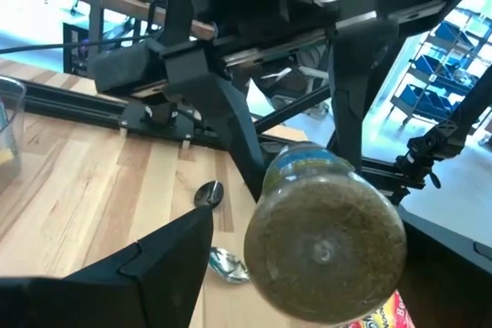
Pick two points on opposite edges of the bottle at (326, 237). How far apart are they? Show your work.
Actual size ≈ 4.2 cm
Endpoints: (254, 214), (403, 263)
Apparent size = √((403 - 254)² + (263 - 214)²) = 157 px
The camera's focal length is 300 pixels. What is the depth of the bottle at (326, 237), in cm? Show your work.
Distance from the camera = focal length × actual size / apparent size = 300 × 4.2 / 157 = 8.0 cm
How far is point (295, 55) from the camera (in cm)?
16.3
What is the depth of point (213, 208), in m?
0.43
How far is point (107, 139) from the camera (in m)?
0.48
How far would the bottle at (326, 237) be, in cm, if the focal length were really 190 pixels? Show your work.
Distance from the camera = focal length × actual size / apparent size = 190 × 4.2 / 157 = 5.1 cm
